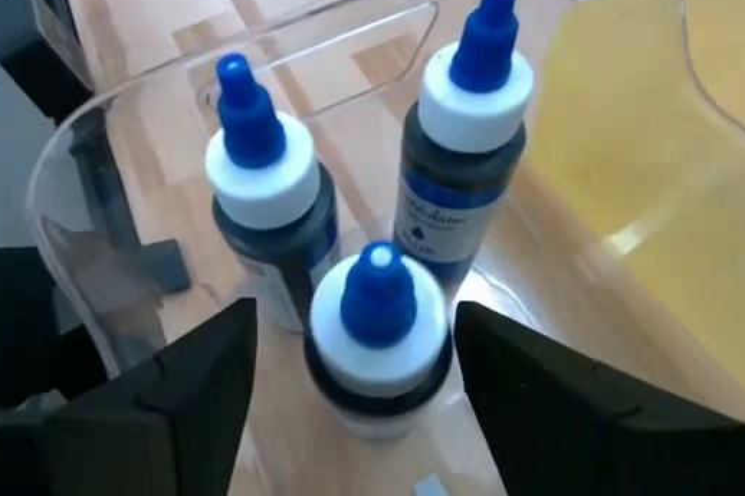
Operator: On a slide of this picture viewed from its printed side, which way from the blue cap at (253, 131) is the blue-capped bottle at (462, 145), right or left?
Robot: Right
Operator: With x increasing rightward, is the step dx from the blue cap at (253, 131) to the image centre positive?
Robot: Yes
